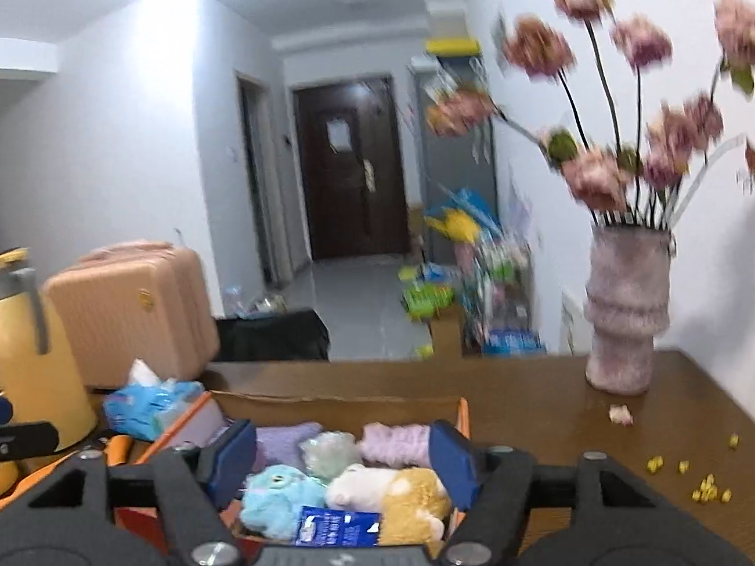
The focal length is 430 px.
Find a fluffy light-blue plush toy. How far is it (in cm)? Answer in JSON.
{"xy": [280, 494], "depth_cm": 39.0}
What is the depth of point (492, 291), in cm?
206.8
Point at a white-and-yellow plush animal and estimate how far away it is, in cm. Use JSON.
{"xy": [394, 491], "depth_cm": 35.8}
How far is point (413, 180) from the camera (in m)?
4.497
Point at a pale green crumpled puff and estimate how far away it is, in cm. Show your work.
Position in the image: (328, 453)
Edge pixels: (305, 467), (356, 441)
Size in the image = sqrt((356 - 305)**2 + (467 - 441)**2) = 57 px
Actual size ~ 6.1 cm
Depth = focal length * actual size / size in the image = 430 * 6.1 / 57 = 46.0 cm
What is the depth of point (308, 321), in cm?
132.7
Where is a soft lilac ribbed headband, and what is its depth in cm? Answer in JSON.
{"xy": [394, 443], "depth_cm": 44.7}
